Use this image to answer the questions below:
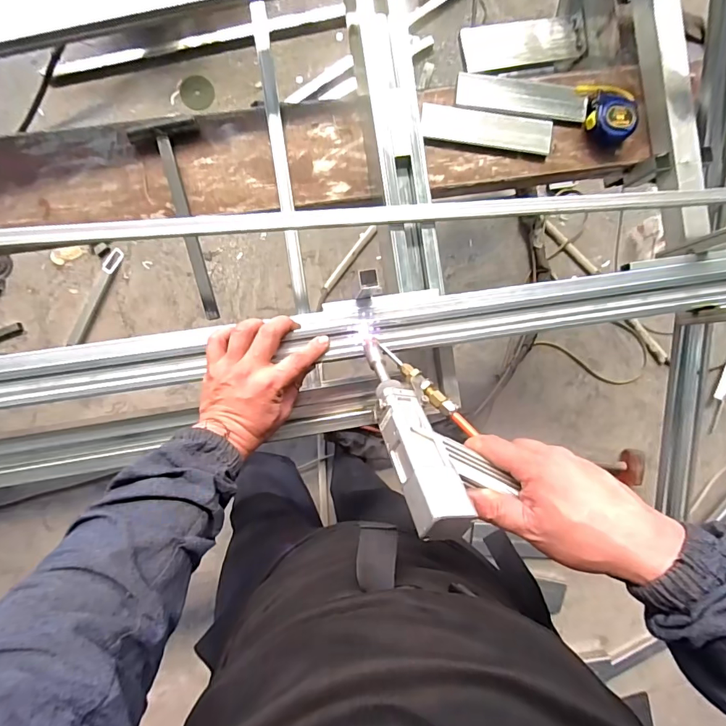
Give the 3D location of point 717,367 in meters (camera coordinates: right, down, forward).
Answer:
(1.164, 0.014, 1.434)

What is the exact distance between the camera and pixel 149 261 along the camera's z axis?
1250mm

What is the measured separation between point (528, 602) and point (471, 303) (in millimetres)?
339

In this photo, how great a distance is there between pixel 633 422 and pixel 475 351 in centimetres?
55.8

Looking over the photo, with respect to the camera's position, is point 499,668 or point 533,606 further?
point 533,606

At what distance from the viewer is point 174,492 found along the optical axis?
1.236ft

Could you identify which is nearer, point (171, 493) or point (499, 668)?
point (499, 668)

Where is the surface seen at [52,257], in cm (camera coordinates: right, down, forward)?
(-86.8, -29.3, 121.5)

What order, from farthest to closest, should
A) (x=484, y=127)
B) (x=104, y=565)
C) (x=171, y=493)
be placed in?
(x=484, y=127) → (x=171, y=493) → (x=104, y=565)

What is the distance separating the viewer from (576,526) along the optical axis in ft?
1.019

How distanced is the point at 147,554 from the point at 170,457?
9.2 centimetres

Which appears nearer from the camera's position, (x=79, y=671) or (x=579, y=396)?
(x=79, y=671)

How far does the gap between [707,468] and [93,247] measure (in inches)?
78.74

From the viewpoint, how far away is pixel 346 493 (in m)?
1.042

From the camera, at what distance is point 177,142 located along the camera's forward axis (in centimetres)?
61.1

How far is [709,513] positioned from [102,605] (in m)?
1.712

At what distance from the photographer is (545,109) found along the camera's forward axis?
2.159ft

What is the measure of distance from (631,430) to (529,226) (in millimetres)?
722

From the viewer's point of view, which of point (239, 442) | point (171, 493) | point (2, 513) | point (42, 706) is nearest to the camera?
point (42, 706)

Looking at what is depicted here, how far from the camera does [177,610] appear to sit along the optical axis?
349 millimetres

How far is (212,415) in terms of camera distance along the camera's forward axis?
1.529ft

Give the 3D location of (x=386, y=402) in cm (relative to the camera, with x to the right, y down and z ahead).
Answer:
(2.2, 3.6, 39.6)

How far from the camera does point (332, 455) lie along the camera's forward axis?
4.284 feet
